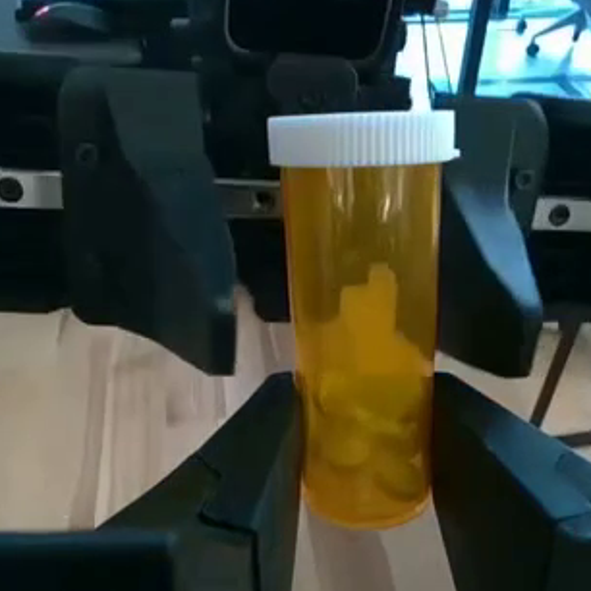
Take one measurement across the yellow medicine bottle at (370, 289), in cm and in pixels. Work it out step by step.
Actual size ≈ 6.3 cm
Edges: (361, 112), (382, 525)
Apparent size = √((382 - 361)² + (525 - 112)²) = 414 px
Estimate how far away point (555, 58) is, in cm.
321.8
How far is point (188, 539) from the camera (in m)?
0.04
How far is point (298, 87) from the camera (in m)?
0.15
